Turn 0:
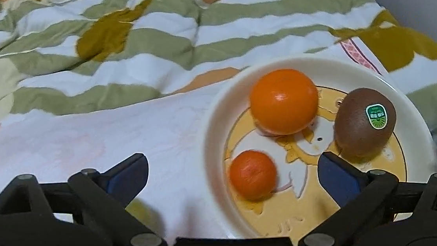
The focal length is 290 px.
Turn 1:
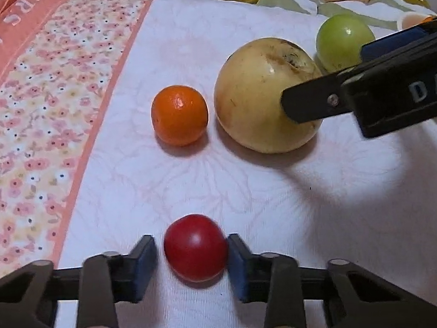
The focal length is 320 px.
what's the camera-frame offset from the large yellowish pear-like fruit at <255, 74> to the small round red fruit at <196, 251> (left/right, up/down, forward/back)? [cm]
left by 3 cm; down by 9 cm; back by 3 cm

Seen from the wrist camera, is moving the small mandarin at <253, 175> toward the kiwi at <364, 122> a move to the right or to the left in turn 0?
right

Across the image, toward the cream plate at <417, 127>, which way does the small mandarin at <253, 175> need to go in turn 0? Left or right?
right

